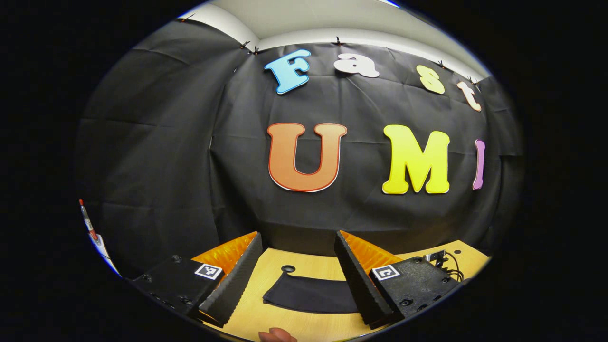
distance between the surface at x=309, y=263 and the surface at x=230, y=170 (metres) ... 0.56
the surface at x=418, y=194 distance to camera (metres) ... 0.48
the surface at x=264, y=267 depth (metres) ... 0.49
estimated depth of the surface at x=331, y=143 (metres) ... 0.56
the surface at x=418, y=194 ↔ the surface at x=264, y=267 distance (metres) ... 0.71
depth at the surface at x=359, y=230 (metres) ... 0.51
